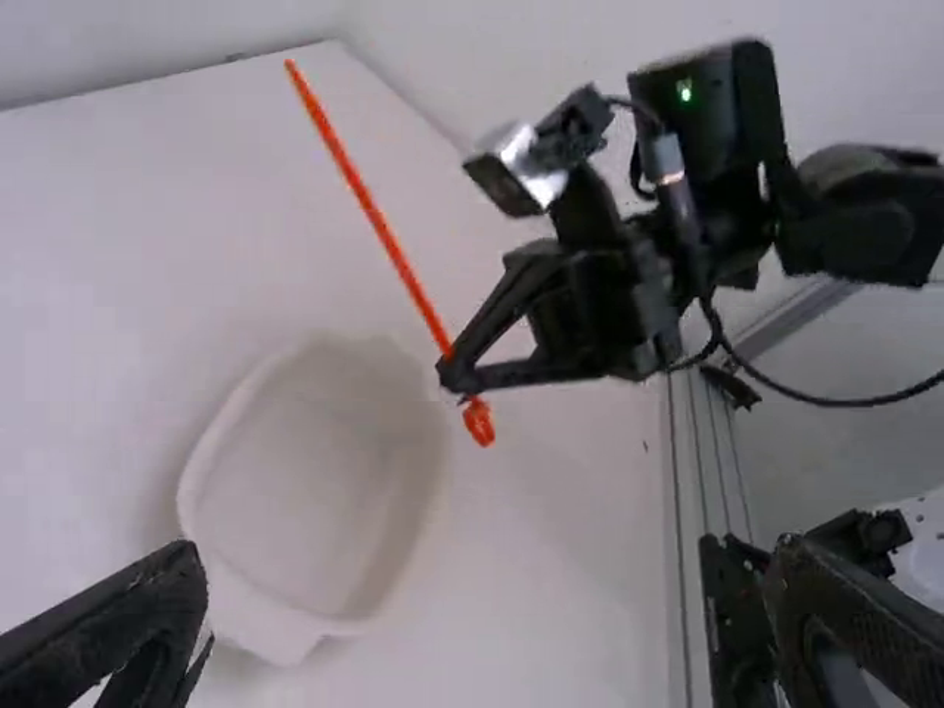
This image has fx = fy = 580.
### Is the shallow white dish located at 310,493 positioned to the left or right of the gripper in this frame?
Left.

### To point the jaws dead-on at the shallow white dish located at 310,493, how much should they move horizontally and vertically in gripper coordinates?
11.3 cm to the left, then 16.8 cm down.

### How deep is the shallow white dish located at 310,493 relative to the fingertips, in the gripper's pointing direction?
Approximately 22.5 cm.

